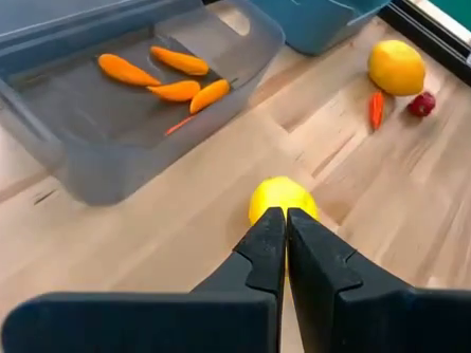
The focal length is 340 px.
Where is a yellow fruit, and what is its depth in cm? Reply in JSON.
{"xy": [281, 197], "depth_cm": 23.6}
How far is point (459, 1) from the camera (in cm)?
126.8
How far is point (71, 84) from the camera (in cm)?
28.0
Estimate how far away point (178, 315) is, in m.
0.035
